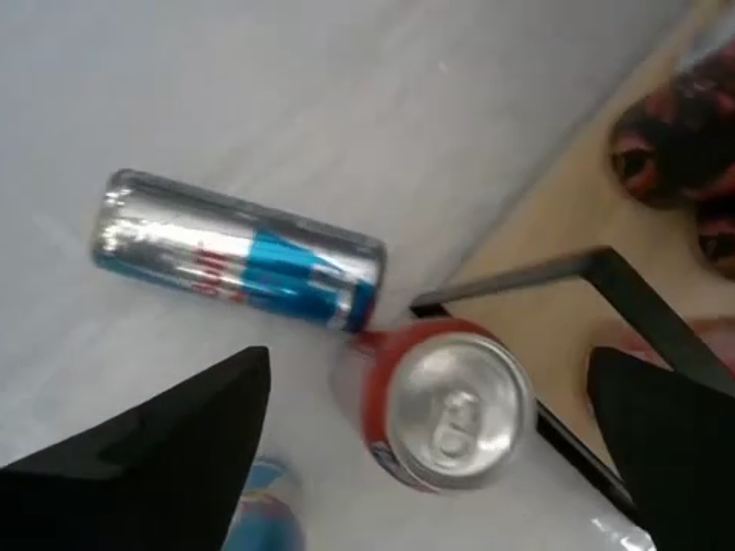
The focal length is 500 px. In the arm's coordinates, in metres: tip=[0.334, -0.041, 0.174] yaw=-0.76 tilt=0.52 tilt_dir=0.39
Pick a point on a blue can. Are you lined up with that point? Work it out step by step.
Blue can: pixel (262, 505)
Going straight down, the gripper lands at: (325, 352)
Offset right in the image ≈ -0.034 m
Offset up in the image ≈ -0.063 m
Image right, in the arm's axes = (cos(yaw), sin(yaw)) = (cos(-0.76), sin(-0.76)) = (0.725, -0.689)
Image up, in the arm's axes = (-sin(yaw), cos(yaw)) = (0.689, 0.725)
Move = offset right * image right + offset up * image up = -0.034 * (0.725, -0.689) + (-0.063) * (0.689, 0.725) = (-0.068, -0.022) m
Goal = tip + move = (0.334, -0.041) + (-0.068, -0.022) = (0.266, -0.063) m
Distance to move = sqrt((-0.068)^2 + (-0.022)^2) = 0.071 m
Lined up (within 0.02 m)? 0.071 >= 0.02, so no
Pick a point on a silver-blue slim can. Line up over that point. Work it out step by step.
Silver-blue slim can: pixel (241, 262)
Going straight down, the gripper lands at: (325, 352)
Offset right in the image ≈ -0.047 m
Offset up in the image ≈ 0.044 m
Image right, in the arm's axes = (cos(yaw), sin(yaw)) = (cos(-0.76), sin(-0.76)) = (0.725, -0.689)
Image up, in the arm's axes = (-sin(yaw), cos(yaw)) = (0.689, 0.725)
Move = offset right * image right + offset up * image up = -0.047 * (0.725, -0.689) + 0.044 * (0.689, 0.725) = (-0.004, 0.064) m
Goal = tip + move = (0.334, -0.041) + (-0.004, 0.064) = (0.330, 0.023) m
Distance to move = sqrt((-0.004)^2 + 0.064^2) = 0.064 m
Already lined up (within 0.02 m)? 0.064 >= 0.02, so no
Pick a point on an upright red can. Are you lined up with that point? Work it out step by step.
Upright red can: pixel (450, 406)
Going straight down, the gripper lands at: (325, 352)
Offset right in the image ≈ 0.032 m
Offset up in the image ≈ -0.018 m
Image right, in the arm's axes = (cos(yaw), sin(yaw)) = (cos(-0.76), sin(-0.76)) = (0.725, -0.689)
Image up, in the arm's axes = (-sin(yaw), cos(yaw)) = (0.689, 0.725)
Move = offset right * image right + offset up * image up = 0.032 * (0.725, -0.689) + (-0.018) * (0.689, 0.725) = (0.011, -0.035) m
Goal = tip + move = (0.334, -0.041) + (0.011, -0.035) = (0.345, -0.076) m
Distance to move = sqrt(0.011^2 + (-0.035)^2) = 0.037 m
Lined up (within 0.02 m)? 0.037 >= 0.02, so no
